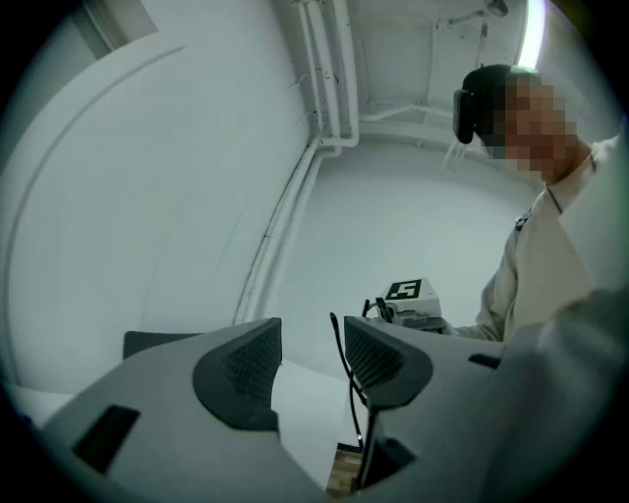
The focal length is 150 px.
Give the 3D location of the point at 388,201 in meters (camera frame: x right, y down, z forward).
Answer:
(0.658, -0.414, 1.226)

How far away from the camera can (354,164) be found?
1.495 metres

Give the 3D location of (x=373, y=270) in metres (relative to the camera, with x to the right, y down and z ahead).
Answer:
(0.416, 0.162, 1.008)

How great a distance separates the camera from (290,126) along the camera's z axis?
964 mm

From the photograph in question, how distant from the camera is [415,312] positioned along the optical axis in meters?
0.166

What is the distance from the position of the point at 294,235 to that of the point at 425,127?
2.037 meters

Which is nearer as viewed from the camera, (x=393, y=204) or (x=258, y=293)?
(x=258, y=293)

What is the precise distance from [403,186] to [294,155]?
1.067 meters

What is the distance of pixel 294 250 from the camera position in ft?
3.833

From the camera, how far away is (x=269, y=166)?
86.5 cm

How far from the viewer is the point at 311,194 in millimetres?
1389

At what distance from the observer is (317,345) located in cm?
86.2

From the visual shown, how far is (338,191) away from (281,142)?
669mm

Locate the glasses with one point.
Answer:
[341,359]

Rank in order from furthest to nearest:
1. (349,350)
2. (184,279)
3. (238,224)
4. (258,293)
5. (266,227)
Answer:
(266,227), (258,293), (238,224), (184,279), (349,350)

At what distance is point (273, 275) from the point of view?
1.012m

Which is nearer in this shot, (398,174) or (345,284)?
(345,284)

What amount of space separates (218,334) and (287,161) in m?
1.225
